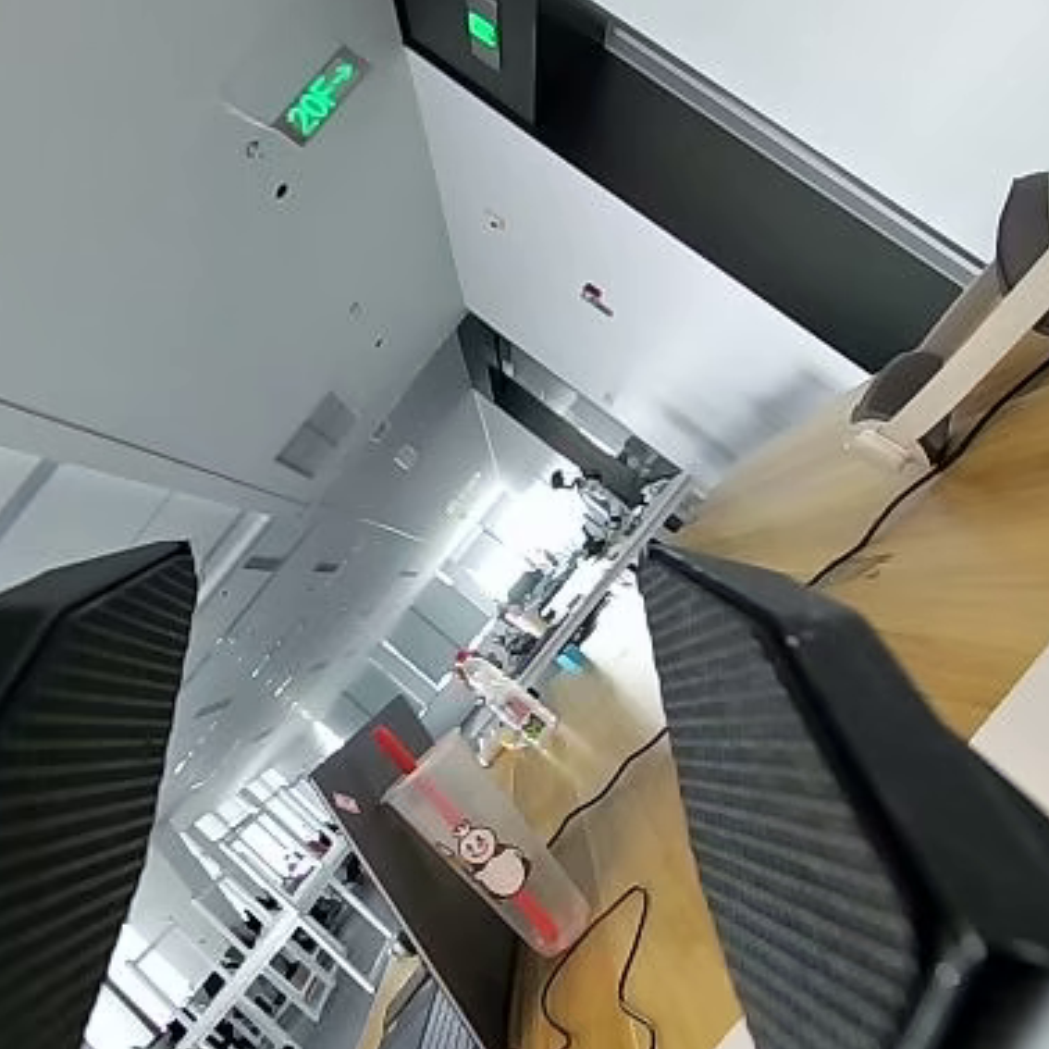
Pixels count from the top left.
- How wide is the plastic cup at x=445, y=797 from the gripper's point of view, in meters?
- About 0.065 m across.
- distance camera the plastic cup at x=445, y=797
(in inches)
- Roughly 25.6 in.
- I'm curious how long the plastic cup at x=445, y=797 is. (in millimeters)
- Around 173 mm, longest side.
